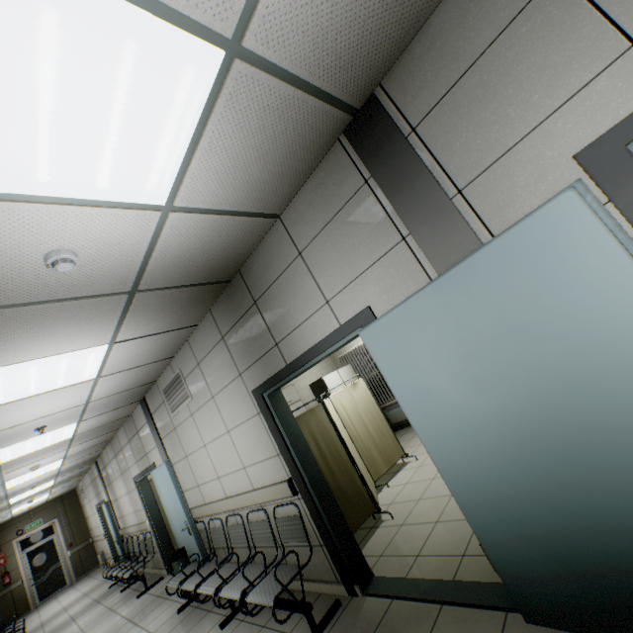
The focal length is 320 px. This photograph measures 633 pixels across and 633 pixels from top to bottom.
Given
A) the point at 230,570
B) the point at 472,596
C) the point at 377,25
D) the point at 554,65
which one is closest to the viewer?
the point at 554,65

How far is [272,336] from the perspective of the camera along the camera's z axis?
315 cm

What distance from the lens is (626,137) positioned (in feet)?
4.40

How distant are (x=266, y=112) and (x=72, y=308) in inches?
81.3

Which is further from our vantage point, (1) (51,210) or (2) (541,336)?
(1) (51,210)

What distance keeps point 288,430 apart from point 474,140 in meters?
2.93

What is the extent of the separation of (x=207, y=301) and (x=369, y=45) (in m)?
2.71

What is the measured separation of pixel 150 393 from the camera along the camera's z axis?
223 inches

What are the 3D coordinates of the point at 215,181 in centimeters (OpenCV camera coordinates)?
(-65, -87, 203)

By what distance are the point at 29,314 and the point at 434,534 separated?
4115 mm

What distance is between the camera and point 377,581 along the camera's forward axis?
9.85 ft

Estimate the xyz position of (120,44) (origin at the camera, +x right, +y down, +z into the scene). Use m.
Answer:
(-0.74, -1.02, 1.19)

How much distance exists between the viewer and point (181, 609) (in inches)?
187

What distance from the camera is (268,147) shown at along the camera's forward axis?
2.00 m

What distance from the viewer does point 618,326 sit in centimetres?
133

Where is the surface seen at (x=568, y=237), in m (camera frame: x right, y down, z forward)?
(1.10, -0.34, 1.38)

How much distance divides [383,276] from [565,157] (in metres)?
1.12

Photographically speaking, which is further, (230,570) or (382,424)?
(382,424)

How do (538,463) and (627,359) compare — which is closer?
(627,359)

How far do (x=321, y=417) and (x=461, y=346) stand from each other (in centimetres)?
294

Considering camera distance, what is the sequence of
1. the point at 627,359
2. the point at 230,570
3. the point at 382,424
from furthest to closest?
the point at 382,424, the point at 230,570, the point at 627,359

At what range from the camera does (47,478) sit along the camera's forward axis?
328 inches

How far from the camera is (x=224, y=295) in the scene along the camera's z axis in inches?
141
